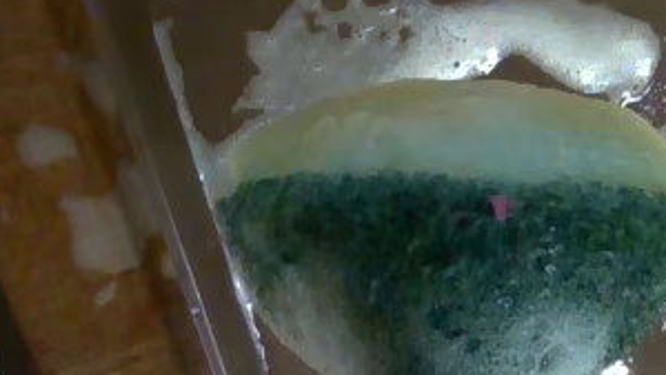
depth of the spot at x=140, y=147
215 mm
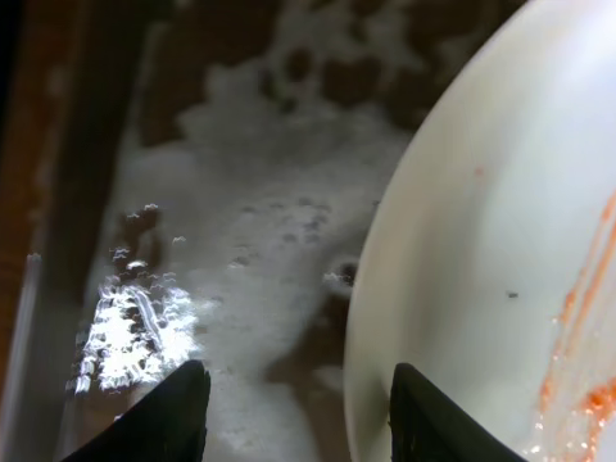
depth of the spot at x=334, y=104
108 mm
